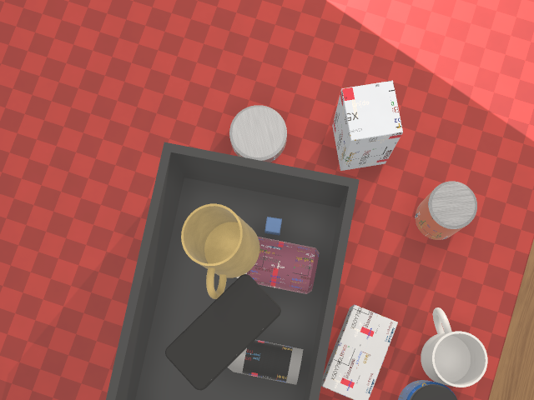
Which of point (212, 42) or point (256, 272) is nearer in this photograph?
point (256, 272)

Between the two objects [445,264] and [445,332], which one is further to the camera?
[445,264]

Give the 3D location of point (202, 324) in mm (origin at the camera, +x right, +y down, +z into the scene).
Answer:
(-85, 165, 1142)

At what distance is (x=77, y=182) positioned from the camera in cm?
130.1

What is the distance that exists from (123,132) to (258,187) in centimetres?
23.1

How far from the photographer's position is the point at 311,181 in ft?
3.728

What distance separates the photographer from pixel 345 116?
1.136m

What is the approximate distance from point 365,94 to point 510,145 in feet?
0.995

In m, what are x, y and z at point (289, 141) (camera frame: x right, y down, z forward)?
(0.033, -0.089, 1.308)

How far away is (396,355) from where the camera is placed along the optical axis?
4.105 feet

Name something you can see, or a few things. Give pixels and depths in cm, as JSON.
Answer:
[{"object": "cube", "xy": [273, 226], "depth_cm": 126.1}, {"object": "phone", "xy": [223, 332], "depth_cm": 113.6}]

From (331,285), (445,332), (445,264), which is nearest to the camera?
(331,285)

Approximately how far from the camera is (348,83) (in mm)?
1323

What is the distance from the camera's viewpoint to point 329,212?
1.286 m

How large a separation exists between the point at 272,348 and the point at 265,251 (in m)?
0.137

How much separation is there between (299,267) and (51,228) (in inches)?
14.94

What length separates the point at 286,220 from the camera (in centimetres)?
128.4

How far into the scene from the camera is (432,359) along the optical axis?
1.158 metres
